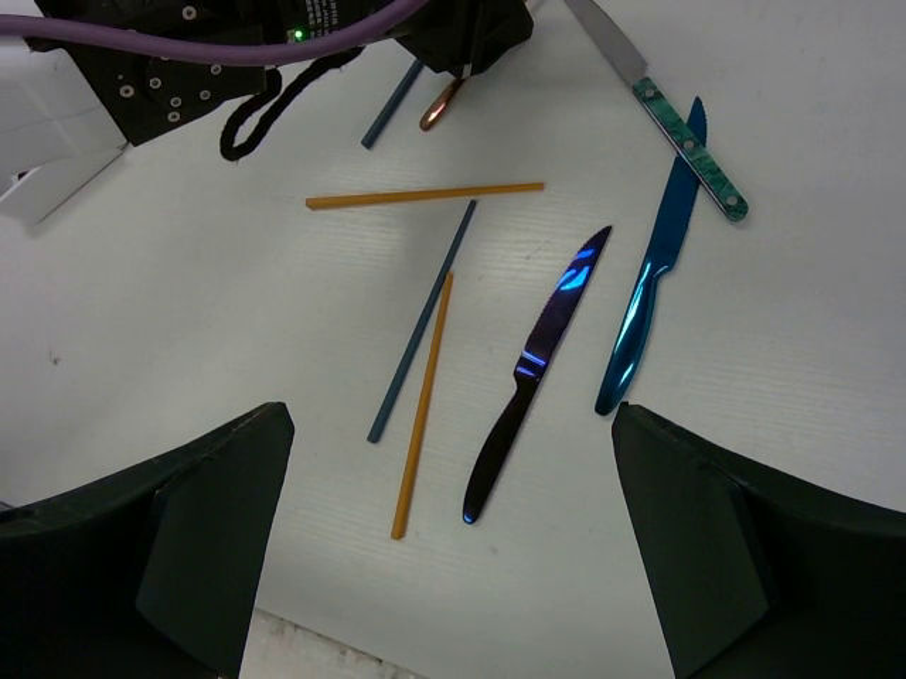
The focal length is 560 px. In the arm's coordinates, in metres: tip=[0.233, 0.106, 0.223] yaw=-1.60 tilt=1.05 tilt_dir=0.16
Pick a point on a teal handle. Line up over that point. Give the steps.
Teal handle: at (687, 144)
Going straight down, the gripper lands at: (562, 422)
Offset right in the picture ≈ 0.085 m
Offset up in the picture ≈ 0.172 m
Picture right, in the arm's axes = (cos(yaw), sin(yaw)) = (cos(-1.60), sin(-1.60)) = (-0.029, -1.000)
Picture up, in the arm's axes = (-sin(yaw), cos(yaw)) = (1.000, -0.029)
Move = offset right × picture right + offset up × picture up = 0.085 × (-0.029, -1.000) + 0.172 × (1.000, -0.029) = (0.170, -0.090) m
Target = tip + move = (0.233, 0.106) + (0.170, -0.090) = (0.403, 0.016) m
Distance to move = √(0.170² + (-0.090)²) = 0.192 m
Lined up before moving (within 0.02 m)? 0.192 ≥ 0.02, so no
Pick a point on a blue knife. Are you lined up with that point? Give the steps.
Blue knife: at (671, 225)
Going straight down, the gripper lands at: (562, 422)
Offset right in the picture ≈ 0.073 m
Offset up in the picture ≈ 0.122 m
Picture right, in the arm's axes = (cos(yaw), sin(yaw)) = (cos(-1.60), sin(-1.60)) = (-0.029, -1.000)
Picture up, in the arm's axes = (-sin(yaw), cos(yaw)) = (1.000, -0.029)
Move = offset right × picture right + offset up × picture up = 0.073 × (-0.029, -1.000) + 0.122 × (1.000, -0.029) = (0.120, -0.077) m
Target = tip + move = (0.233, 0.106) + (0.120, -0.077) = (0.353, 0.029) m
Distance to move = √(0.120² + (-0.077)²) = 0.143 m
Lined up (within 0.02 m)? 0.143 ≥ 0.02, so no
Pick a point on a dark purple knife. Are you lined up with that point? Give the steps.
Dark purple knife: at (552, 324)
Going straight down, the gripper lands at: (562, 422)
Offset right in the picture ≈ -0.004 m
Offset up in the picture ≈ 0.063 m
Picture right, in the arm's axes = (cos(yaw), sin(yaw)) = (cos(-1.60), sin(-1.60)) = (-0.029, -1.000)
Picture up, in the arm's axes = (-sin(yaw), cos(yaw)) = (1.000, -0.029)
Move = offset right × picture right + offset up × picture up = -0.004 × (-0.029, -1.000) + 0.063 × (1.000, -0.029) = (0.063, 0.002) m
Target = tip + move = (0.233, 0.106) + (0.063, 0.002) = (0.296, 0.108) m
Distance to move = √(0.063² + 0.002²) = 0.063 m
Lined up (within 0.02 m)? 0.063 ≥ 0.02, so no
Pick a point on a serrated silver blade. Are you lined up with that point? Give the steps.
Serrated silver blade: at (605, 34)
Going straight down, the gripper lands at: (562, 422)
Offset right in the picture ≈ 0.039 m
Offset up in the picture ≈ 0.265 m
Picture right, in the arm's axes = (cos(yaw), sin(yaw)) = (cos(-1.60), sin(-1.60)) = (-0.029, -1.000)
Picture up, in the arm's axes = (-sin(yaw), cos(yaw)) = (1.000, -0.029)
Move = offset right × picture right + offset up × picture up = 0.039 × (-0.029, -1.000) + 0.265 × (1.000, -0.029) = (0.264, -0.047) m
Target = tip + move = (0.233, 0.106) + (0.264, -0.047) = (0.497, 0.059) m
Distance to move = √(0.264² + (-0.047)²) = 0.268 m
Lined up (within 0.02 m)? 0.268 ≥ 0.02, so no
